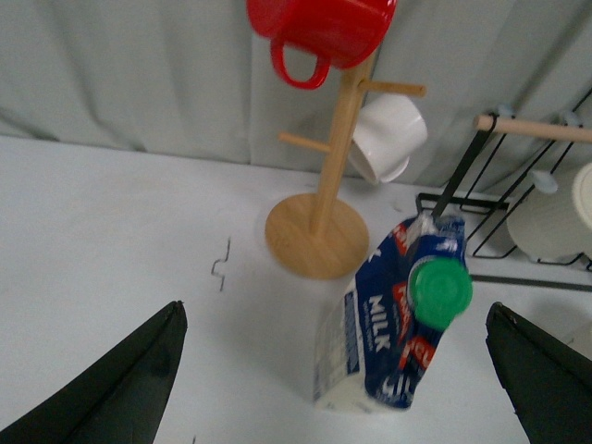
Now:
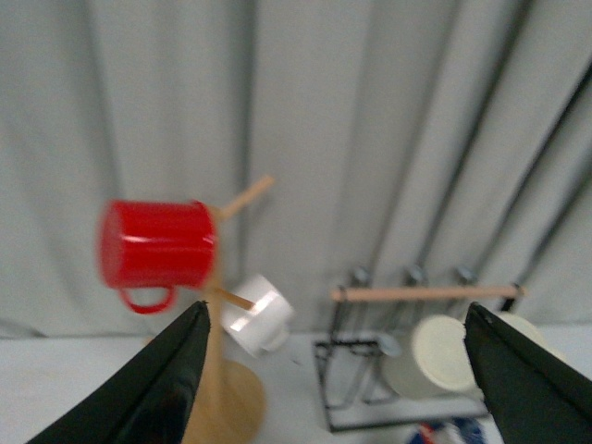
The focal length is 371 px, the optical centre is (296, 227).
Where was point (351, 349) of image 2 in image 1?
[459, 205]
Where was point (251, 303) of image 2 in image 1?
[419, 91]
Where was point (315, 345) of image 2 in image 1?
[418, 197]
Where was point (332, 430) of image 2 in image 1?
hidden
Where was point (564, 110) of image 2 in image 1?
out of view
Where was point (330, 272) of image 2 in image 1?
[465, 107]
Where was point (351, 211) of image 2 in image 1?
[523, 20]
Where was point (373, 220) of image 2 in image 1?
[544, 38]
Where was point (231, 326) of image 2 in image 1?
[362, 141]
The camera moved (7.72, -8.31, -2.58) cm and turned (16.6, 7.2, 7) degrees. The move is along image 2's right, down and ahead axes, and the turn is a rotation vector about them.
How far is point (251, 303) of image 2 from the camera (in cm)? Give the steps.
Same point in image 1: (419, 91)
Lens distortion: small
Without the rotation = (419, 91) rotated by (-16.6, -7.2, -7) degrees = (353, 196)
Shift in y = 196 - 303 = -107 px
Pixels from centre = 196 - 227 = -31 px
Depth = (focal length · move down - pixels from centre · move ahead) / shift = (371 · (-8.31) - (-31) · (-2.58)) / (-107) = (-3083.01 - 79.98) / (-107) = -3162.99 / (-107) = 29.6 cm
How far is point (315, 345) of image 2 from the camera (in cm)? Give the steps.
Same point in image 1: (418, 197)
Lens distortion: small
Without the rotation = (418, 197) rotated by (-16.6, -7.2, -7) degrees = (371, 293)
Shift in x = 371 - 315 = 56 px
Pixels from centre = 371 - 296 = 75 px
Depth = (focal length · move right - pixels from centre · move ahead) / shift = (371 · 7.72 - 75 · (-2.58)) / 56 = (2864.12 - (-193.5)) / 56 = 3057.62 / 56 = 54.6 cm
